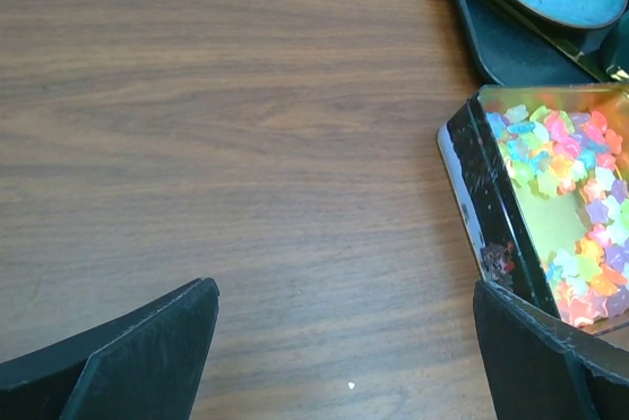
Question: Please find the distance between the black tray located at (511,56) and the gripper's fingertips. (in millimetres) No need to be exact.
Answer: I'd put it at 325 millimeters.

